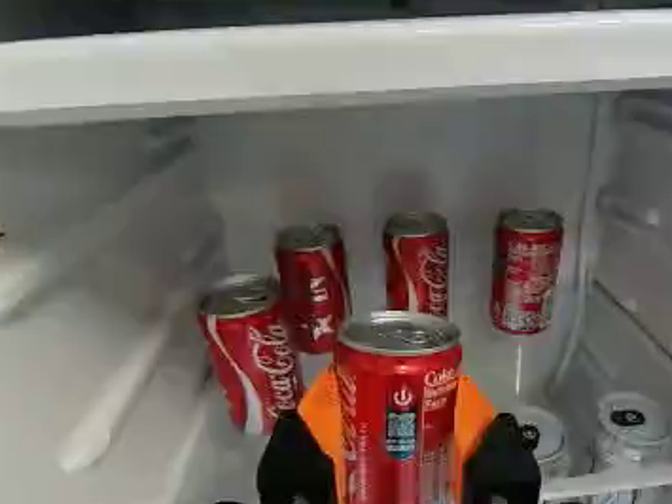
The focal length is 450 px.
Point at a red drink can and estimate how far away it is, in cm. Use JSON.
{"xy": [527, 237], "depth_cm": 36.6}
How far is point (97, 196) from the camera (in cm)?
24.7
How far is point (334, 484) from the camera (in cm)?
12.9
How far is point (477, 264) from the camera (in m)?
0.480
